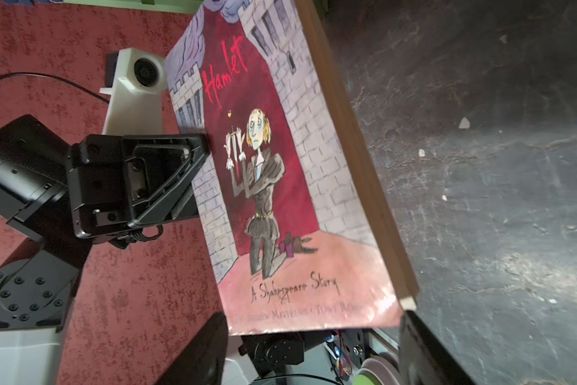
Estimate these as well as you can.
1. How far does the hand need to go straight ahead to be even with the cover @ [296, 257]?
Close to 0.051 m.
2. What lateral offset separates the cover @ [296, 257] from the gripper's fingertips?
About 0.005 m to the left, I think.
